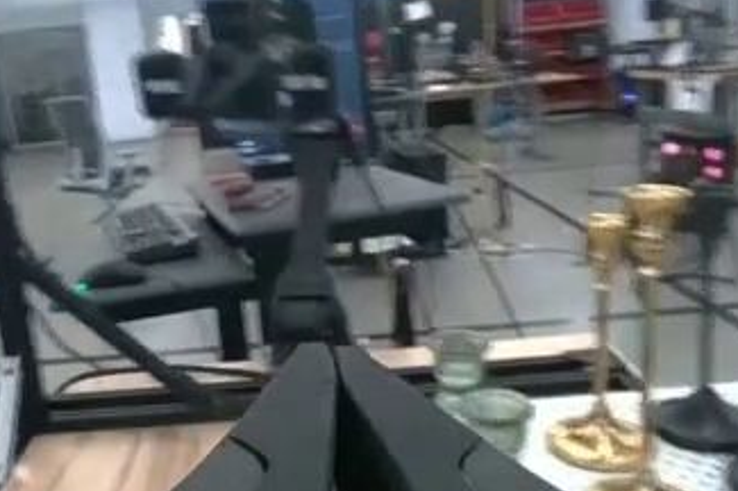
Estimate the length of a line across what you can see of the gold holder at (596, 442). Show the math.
Physical size ~ 16.6 cm
Edge pixels: (596, 214), (596, 471)
Size in the image = 471 - 214 = 257 px
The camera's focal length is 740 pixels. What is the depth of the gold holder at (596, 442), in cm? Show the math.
Distance from the camera = focal length * physical size / size in the image = 740 * 16.6 / 257 = 47.8 cm
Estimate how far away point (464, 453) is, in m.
0.07
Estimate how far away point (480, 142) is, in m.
5.08
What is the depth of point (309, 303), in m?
0.89
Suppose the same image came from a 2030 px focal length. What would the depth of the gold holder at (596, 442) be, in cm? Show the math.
Distance from the camera = focal length * physical size / size in the image = 2030 * 16.6 / 257 = 131.1 cm
